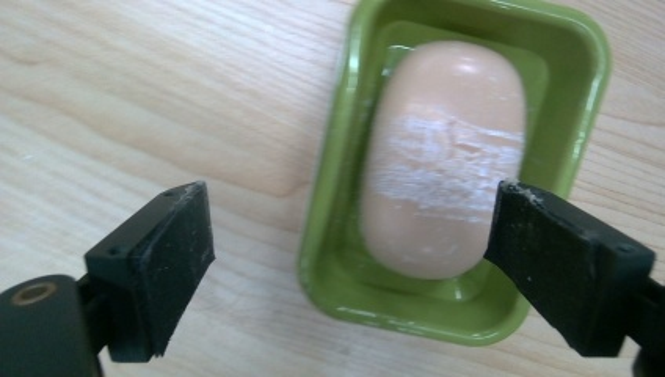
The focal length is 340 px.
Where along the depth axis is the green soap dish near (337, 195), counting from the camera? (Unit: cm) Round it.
Approx. 13 centimeters.
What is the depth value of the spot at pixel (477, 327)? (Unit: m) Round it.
Approx. 0.13 meters.
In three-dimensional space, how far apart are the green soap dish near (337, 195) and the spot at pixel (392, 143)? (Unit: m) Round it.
Approx. 0.03 meters.
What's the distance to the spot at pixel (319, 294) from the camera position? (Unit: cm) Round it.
Approx. 13 centimeters.
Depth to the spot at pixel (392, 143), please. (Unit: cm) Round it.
Approx. 12 centimeters.
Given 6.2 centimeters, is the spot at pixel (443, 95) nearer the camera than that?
No.
